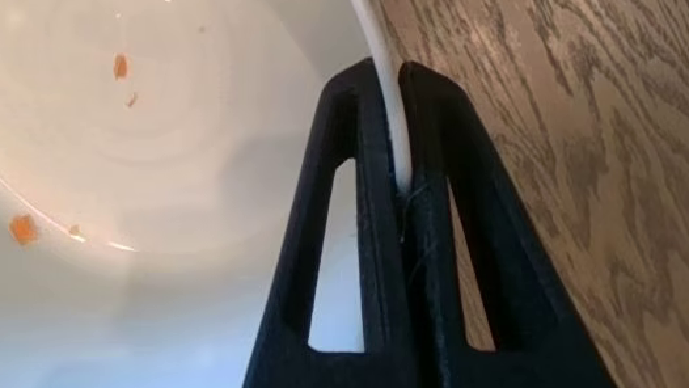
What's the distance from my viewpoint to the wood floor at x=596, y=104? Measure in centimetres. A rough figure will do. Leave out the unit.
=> 64
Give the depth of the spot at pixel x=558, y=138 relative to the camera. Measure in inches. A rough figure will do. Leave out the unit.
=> 25
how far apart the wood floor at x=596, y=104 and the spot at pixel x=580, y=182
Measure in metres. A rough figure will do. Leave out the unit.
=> 0.06
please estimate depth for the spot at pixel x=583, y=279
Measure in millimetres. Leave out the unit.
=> 666
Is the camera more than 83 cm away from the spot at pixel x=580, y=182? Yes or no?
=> No
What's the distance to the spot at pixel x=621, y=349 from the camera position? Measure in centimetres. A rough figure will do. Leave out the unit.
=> 68
